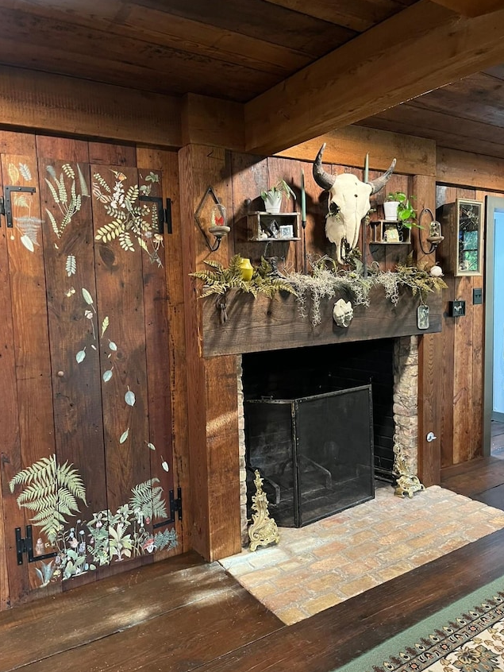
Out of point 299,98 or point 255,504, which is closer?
point 299,98

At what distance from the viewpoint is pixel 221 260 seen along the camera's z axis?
2490 millimetres

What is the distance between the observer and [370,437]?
10.2ft

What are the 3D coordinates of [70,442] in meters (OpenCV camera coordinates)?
(-0.84, 0.49, 2.28)

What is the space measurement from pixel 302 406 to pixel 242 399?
0.40 meters

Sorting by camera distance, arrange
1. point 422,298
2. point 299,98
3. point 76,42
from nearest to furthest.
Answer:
point 76,42 < point 299,98 < point 422,298

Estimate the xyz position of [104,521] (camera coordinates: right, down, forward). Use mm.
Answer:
(-708, 889, 2369)

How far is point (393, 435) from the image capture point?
3.36 m

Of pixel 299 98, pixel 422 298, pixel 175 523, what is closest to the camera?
pixel 299 98

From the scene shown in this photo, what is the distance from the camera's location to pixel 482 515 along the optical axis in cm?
290

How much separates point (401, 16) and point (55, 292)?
174 cm

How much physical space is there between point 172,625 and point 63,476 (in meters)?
0.80

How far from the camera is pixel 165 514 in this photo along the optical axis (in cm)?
254

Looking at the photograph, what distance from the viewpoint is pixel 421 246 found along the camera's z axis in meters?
3.30

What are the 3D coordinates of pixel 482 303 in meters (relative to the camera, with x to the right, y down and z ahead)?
(1.81, -0.25, 3.89)

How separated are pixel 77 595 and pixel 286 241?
198cm

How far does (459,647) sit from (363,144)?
8.40ft

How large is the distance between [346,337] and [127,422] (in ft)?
4.21

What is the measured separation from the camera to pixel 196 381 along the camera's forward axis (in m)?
2.47

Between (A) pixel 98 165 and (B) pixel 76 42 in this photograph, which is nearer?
(B) pixel 76 42

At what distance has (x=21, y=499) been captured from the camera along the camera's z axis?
2.18 metres

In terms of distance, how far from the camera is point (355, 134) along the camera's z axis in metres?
2.91
